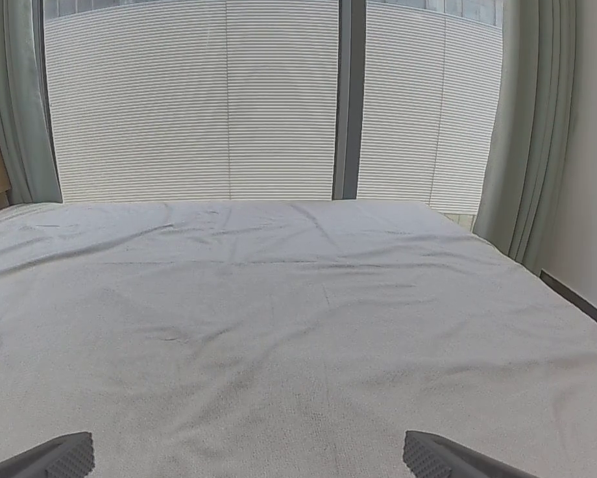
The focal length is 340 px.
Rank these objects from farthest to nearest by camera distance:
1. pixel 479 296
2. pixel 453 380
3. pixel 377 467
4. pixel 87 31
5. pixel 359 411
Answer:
pixel 87 31, pixel 479 296, pixel 453 380, pixel 359 411, pixel 377 467

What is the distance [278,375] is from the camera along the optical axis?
45.3 cm

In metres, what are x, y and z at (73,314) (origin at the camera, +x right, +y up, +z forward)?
(-0.431, -0.140, 0.549)

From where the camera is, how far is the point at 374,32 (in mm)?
1328

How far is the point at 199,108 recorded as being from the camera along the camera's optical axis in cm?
142.2

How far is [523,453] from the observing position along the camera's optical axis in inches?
12.96

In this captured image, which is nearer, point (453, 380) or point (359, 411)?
point (359, 411)

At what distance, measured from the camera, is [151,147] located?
4.694ft

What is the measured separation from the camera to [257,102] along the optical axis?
57.45 inches

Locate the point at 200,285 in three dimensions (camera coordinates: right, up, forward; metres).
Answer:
(-0.209, -0.098, 0.694)

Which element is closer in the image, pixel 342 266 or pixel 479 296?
pixel 479 296

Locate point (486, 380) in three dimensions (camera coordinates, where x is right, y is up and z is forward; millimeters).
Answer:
(287, -204, 452)

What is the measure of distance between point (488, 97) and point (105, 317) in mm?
1741

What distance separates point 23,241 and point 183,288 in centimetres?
67.9

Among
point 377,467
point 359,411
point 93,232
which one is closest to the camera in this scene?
point 377,467

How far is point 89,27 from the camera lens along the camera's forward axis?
4.004ft

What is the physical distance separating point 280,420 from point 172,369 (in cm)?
18.0

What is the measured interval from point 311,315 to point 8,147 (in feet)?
5.060

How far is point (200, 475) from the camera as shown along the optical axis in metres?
0.297

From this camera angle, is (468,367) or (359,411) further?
(468,367)

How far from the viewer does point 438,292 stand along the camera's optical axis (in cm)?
72.0

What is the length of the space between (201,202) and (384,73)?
956 mm

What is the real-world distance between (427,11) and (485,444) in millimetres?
1614
